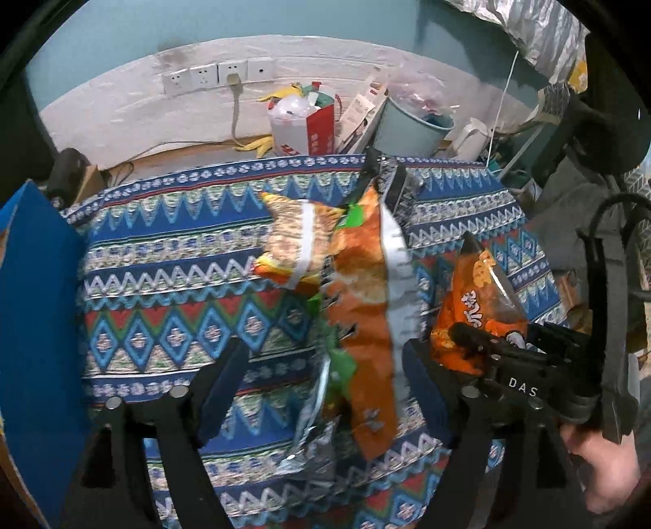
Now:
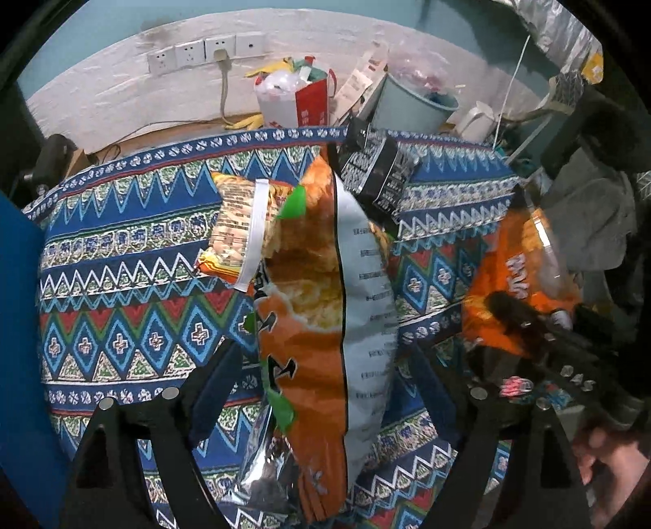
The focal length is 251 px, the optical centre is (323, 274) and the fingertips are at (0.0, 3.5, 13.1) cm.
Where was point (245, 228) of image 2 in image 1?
[297, 237]
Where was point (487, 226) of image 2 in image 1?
[482, 234]
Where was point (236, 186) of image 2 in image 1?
[286, 204]
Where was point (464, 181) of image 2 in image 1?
[460, 197]
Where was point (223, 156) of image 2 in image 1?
[265, 179]
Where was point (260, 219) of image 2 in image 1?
[309, 230]
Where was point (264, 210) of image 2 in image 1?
[311, 224]
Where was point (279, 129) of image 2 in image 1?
[307, 156]
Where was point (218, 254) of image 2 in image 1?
[275, 258]
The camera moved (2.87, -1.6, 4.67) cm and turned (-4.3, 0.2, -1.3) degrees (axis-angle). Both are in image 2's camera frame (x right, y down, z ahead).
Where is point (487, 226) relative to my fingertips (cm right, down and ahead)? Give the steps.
Match in image 1: (482, 234)
Lens distortion: too large to triangulate
Depth ≈ 24.9 cm
Right of the camera ≈ 19.7 cm
Down from the camera ≈ -5.8 cm
Offset = (right, down, depth) - fingertips = (19.7, -5.8, 24.9) - (0.0, 3.5, 13.1) = (19.7, -9.3, 11.8) cm
Is that point where the fingertips would close? no
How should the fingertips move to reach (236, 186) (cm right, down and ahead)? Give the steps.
Match in image 1: (286, 204)
Lens distortion: too large to triangulate
Depth ≈ 15.5 cm
Right of the camera ≈ -5.9 cm
Down from the camera ≈ -6.0 cm
Offset = (right, down, depth) - fingertips = (-5.9, -6.0, 15.5) - (0.0, 3.5, 13.1) = (-5.9, -9.5, 2.4) cm
Is that point where the fingertips would close? no
